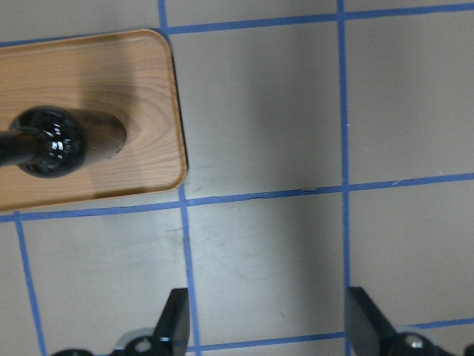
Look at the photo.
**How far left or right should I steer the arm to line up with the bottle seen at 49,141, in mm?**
184 millimetres to the left, more or less.

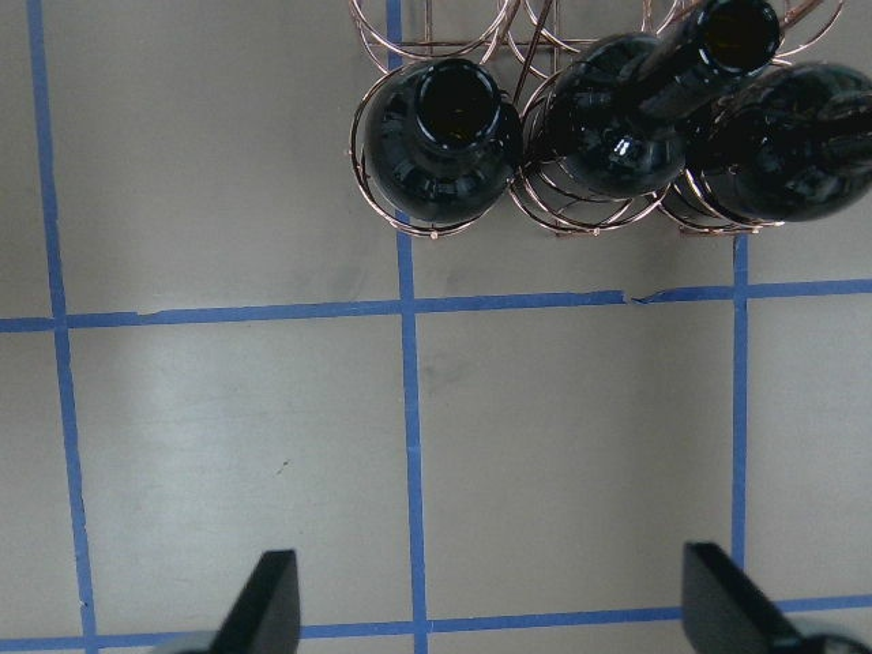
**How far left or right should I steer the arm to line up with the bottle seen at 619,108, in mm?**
62 millimetres to the right, more or less.

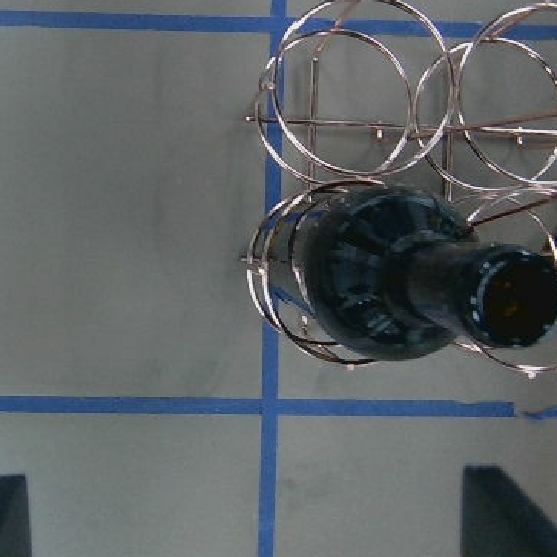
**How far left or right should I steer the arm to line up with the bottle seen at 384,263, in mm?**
58 millimetres to the right, more or less.

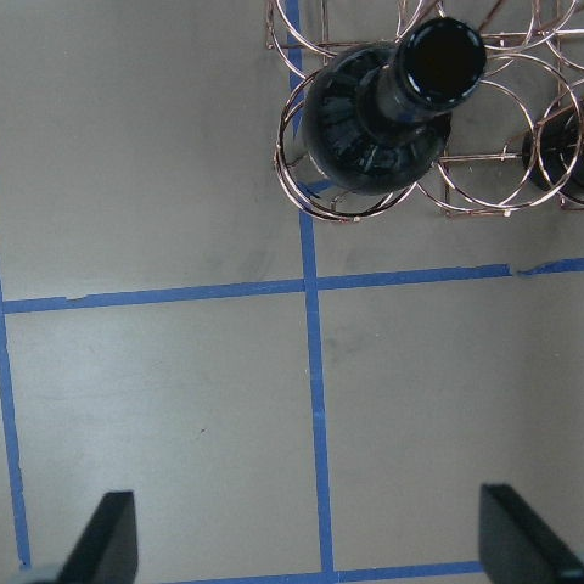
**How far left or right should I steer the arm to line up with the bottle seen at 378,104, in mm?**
32 millimetres to the right, more or less.

